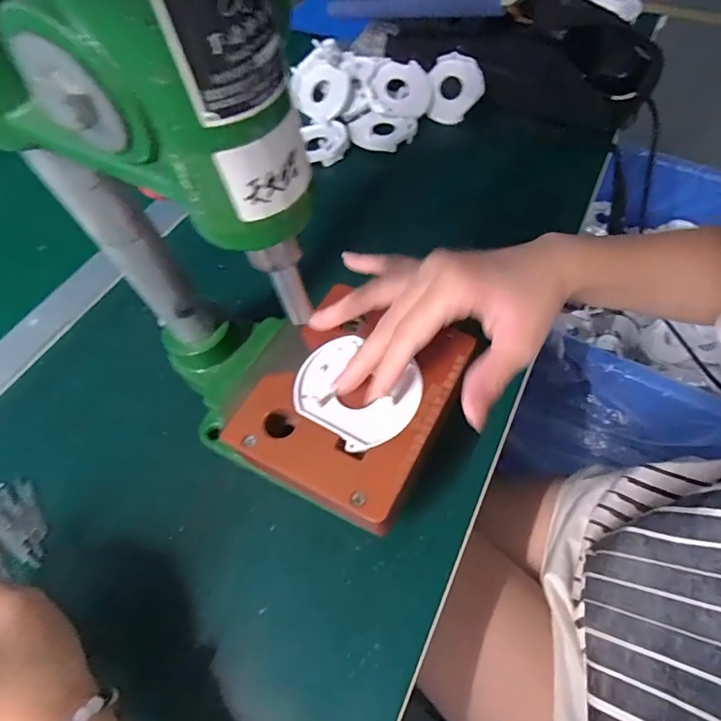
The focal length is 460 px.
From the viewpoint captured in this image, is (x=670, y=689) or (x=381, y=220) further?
(x=381, y=220)

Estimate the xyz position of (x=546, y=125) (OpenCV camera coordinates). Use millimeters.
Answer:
(209, -262, 477)

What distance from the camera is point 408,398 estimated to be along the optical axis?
25.5 centimetres

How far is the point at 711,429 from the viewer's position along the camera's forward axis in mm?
475

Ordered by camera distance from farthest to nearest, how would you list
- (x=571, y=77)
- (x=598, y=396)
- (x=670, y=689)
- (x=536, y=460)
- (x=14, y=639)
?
(x=536, y=460) > (x=598, y=396) > (x=571, y=77) > (x=670, y=689) > (x=14, y=639)

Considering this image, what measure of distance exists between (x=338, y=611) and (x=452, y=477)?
0.101 m

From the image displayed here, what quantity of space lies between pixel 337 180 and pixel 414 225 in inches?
3.95

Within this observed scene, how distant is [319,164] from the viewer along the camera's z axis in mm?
469

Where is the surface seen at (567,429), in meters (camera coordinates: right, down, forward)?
(0.294, 0.095, 0.615)

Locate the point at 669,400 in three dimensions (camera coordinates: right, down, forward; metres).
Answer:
(0.353, 0.044, 0.480)

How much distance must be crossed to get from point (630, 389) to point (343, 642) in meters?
0.426

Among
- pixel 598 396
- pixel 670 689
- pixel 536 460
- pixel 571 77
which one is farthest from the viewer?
pixel 536 460

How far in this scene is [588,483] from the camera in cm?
42.2

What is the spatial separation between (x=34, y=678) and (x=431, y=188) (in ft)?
1.610

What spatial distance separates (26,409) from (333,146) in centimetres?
34.6

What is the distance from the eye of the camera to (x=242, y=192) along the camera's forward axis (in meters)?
0.139

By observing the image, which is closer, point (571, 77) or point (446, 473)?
point (446, 473)

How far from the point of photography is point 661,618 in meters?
0.261

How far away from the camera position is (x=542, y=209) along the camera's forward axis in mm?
516

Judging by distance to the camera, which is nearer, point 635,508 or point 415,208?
point 635,508

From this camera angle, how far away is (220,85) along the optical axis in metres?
0.113

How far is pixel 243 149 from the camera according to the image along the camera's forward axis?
0.423ft

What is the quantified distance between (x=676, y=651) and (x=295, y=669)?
0.705 feet
